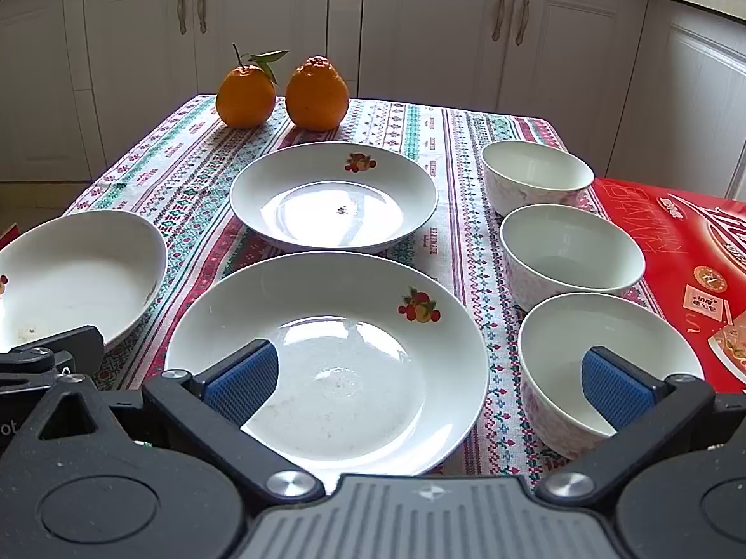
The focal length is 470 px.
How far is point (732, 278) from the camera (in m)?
0.421
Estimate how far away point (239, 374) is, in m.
0.110
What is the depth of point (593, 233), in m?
0.363
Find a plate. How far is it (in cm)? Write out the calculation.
Location: (333, 193)
Opposite edges: (230, 195), (436, 198)
Size in pixels = sqrt((436 - 230)^2 + (198 - 195)^2) = 206 px
Actual size: about 17.9 cm
Distance from the camera = focal length * actual size / size in pixels = 470 * 17.9 / 206 = 40.8 cm
